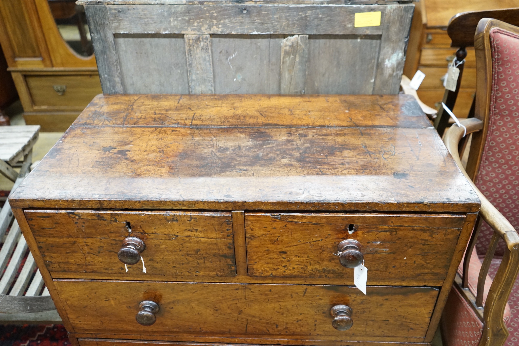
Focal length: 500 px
Q1. Can you estimate how wide the paper auction tag seen at (361, 277) actually is?
[A] 0.029 m
[B] 0.049 m
[C] 0.017 m
A1. A

Q2. What's the physical length of the upper right drawer seen at (372, 234)?
[A] 1.725 m
[B] 3.452 m
[C] 0.862 m
[D] 0.431 m
A2. D

Q3. Longest side of the light wood drawer seen at (248, 310) — how long?
[A] 0.455 m
[B] 0.846 m
A3. B

Q4. What would a ruler say the paper auction tag seen at (361, 277) is, lengthwise?
[A] 0.123 m
[B] 0.028 m
[C] 0.059 m
[D] 0.013 m
A4. C

